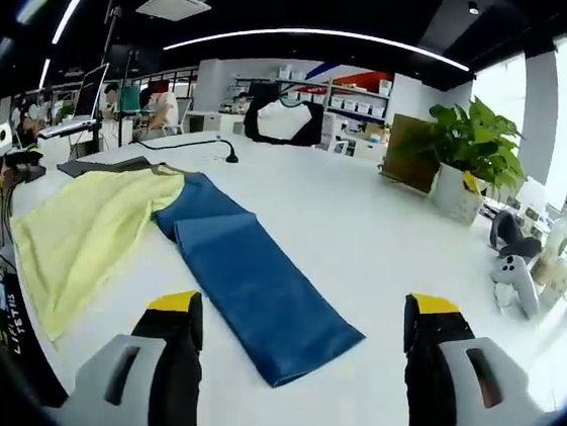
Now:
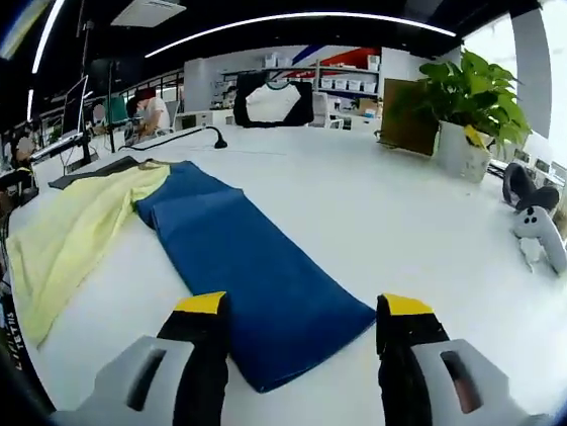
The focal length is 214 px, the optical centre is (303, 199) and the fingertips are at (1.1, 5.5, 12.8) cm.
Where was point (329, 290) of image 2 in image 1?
[326, 314]
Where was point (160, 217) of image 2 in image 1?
[182, 233]
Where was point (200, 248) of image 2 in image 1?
[220, 268]
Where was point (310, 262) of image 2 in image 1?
[313, 289]
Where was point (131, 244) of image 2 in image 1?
[152, 254]
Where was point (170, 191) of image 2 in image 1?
[186, 205]
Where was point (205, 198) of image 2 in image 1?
[222, 220]
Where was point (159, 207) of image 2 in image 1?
[181, 224]
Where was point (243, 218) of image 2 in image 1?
[255, 243]
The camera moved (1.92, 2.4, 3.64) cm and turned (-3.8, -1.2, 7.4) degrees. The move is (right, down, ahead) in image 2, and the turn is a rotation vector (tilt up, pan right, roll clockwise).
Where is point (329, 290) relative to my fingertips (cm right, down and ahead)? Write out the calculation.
Same point in image 1: (326, 314)
Lens distortion: too large to triangulate
Depth ~ 14.2 cm
Right of the camera ~ 1.8 cm
Down from the camera ~ 6.5 cm
Offset = (right, down, depth) - fingertips = (1.8, 6.5, 14.2) - (1.1, 5.5, 12.8) = (0.7, 1.0, 1.4) cm
Would closing now pinch that exact spot? maybe
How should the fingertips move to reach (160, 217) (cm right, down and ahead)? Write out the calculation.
Same point in image 1: (182, 233)
Lens distortion: too large to triangulate
Depth ~ 19.0 cm
Right of the camera ~ -15.3 cm
Down from the camera ~ 1.8 cm
Offset = (right, down, depth) - fingertips = (-15.3, 1.8, 19.0) - (1.1, 5.5, 12.8) = (-16.4, -3.7, 6.2) cm
Would closing now pinch that exact spot? no
